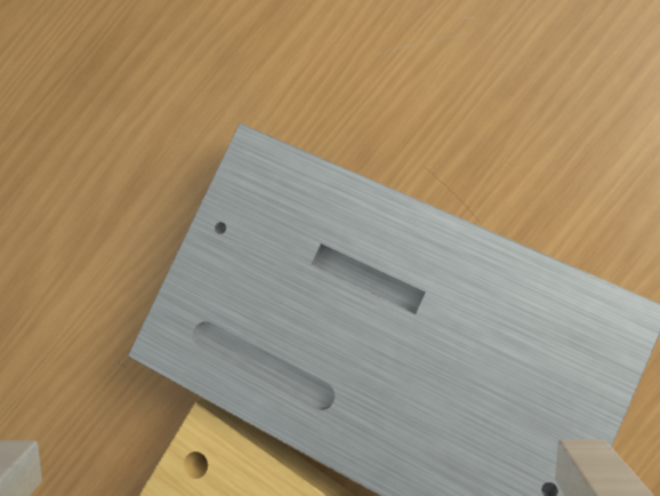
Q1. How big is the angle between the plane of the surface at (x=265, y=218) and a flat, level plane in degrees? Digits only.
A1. 0

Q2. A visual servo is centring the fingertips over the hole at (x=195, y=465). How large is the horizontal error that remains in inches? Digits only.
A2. 2

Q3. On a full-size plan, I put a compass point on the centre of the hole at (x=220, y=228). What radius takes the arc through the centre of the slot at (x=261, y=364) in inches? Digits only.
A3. 2

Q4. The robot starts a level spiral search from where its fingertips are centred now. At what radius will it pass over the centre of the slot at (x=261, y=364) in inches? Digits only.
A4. 1

